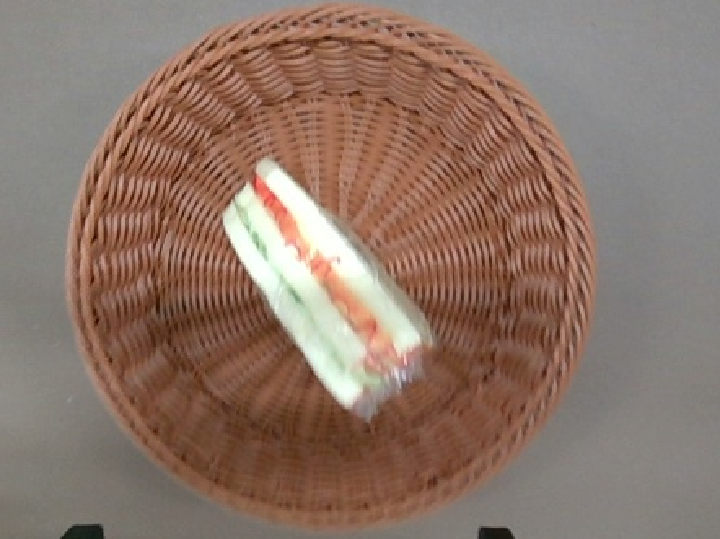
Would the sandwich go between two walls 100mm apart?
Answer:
Yes
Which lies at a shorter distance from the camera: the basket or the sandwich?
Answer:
The sandwich
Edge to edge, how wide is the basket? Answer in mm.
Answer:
Approximately 289mm
